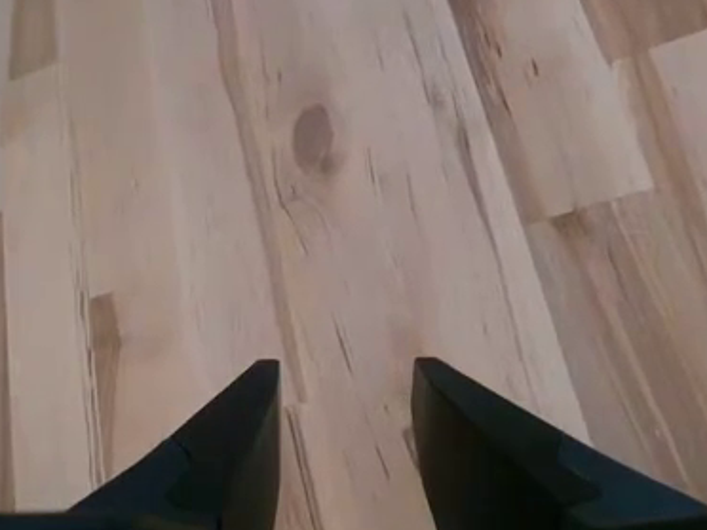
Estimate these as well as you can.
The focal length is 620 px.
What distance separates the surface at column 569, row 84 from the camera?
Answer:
23.2 cm
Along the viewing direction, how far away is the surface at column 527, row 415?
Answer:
8.4 cm
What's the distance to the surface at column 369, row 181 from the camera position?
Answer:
24.0 cm
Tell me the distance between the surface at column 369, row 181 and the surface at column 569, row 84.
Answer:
7.9 cm
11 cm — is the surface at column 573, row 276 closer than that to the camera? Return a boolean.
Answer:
false
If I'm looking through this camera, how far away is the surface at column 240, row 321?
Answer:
23.7 cm
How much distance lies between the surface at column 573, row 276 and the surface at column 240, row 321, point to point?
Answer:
12.0 cm
